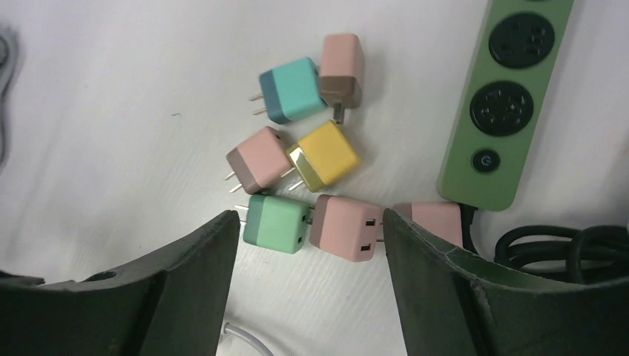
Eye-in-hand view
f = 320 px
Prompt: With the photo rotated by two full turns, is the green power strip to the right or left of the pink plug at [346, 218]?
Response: right

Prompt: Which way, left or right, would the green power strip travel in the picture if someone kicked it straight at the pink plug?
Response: left

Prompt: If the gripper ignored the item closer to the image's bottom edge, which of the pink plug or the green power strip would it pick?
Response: the green power strip

